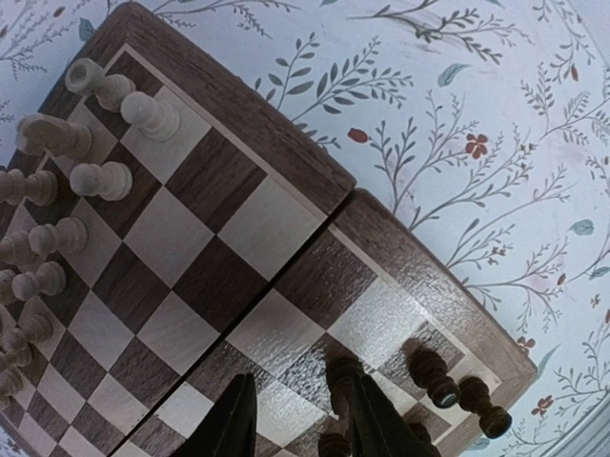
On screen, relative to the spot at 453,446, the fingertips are higher.
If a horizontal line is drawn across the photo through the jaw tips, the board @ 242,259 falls above it.
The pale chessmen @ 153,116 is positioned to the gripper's left.
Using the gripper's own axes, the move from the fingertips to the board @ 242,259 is 0.024m to the left, 0.022m up and 0.043m forward.
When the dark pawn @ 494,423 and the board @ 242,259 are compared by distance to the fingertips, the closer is the board.
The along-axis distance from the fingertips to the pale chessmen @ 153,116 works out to 0.046m.
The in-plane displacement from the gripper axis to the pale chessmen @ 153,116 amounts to 0.053m to the left and 0.077m up.
